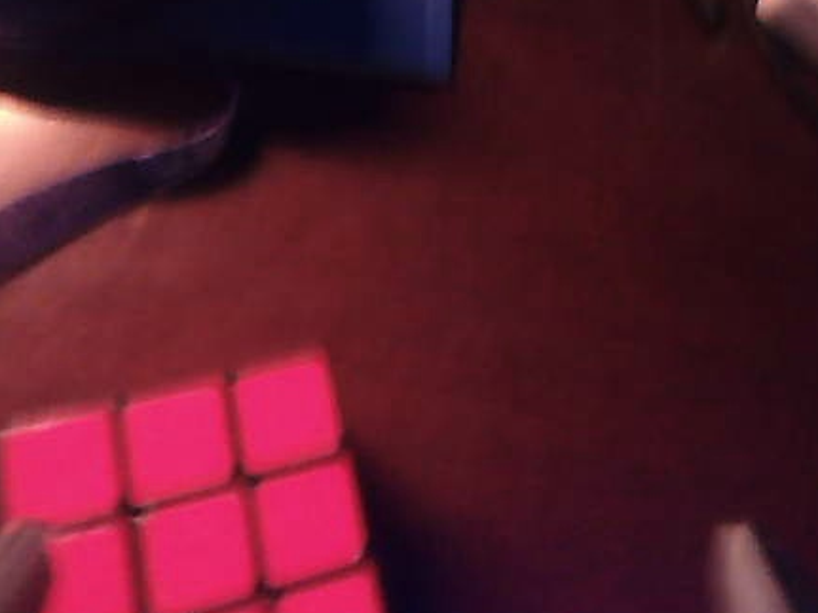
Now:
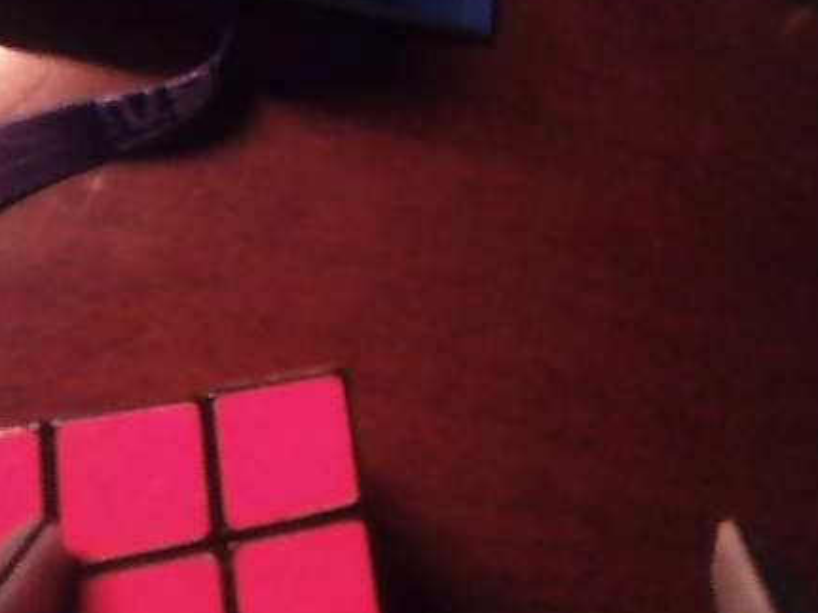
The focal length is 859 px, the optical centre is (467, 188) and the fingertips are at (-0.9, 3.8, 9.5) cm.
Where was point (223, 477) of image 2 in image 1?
[240, 437]
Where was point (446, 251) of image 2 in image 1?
[420, 261]
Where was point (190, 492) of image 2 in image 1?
[217, 449]
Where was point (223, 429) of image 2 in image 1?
[239, 403]
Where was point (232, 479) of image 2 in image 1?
[247, 438]
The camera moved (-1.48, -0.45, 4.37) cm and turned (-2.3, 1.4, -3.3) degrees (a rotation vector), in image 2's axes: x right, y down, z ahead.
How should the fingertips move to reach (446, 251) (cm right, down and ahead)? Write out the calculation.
Same point in image 1: (420, 261)
Lens distortion: small
Corrected for the turn = (420, 261) rotated by (2.3, -1.4, 3.3) degrees = (396, 223)
Shift in x = 396 - 446 = -50 px
Pixels from centre = 396 - 467 = -71 px
Depth = (focal length · move right - pixels from centre · move ahead) / shift = (859 · (-1.48) - (-71) · 4.37) / (-50) = (-1271.32 - (-310.27)) / (-50) = -961.05 / (-50) = 19.2 cm
Right of the camera = (x - centre x) · depth / focal length = (446 - 467) · 19.2 / 859 = -0.5 cm
Down from the camera = (y - centre y) · depth / focal length = (251 - 188) · 19.2 / 859 = 1.4 cm
From the fingertips = (right, down, depth) - fingertips = (-0.5, 1.4, 19.2) - (-0.9, 3.8, 9.5) = (0.4, -2.4, 9.7) cm
Between the fingers? no
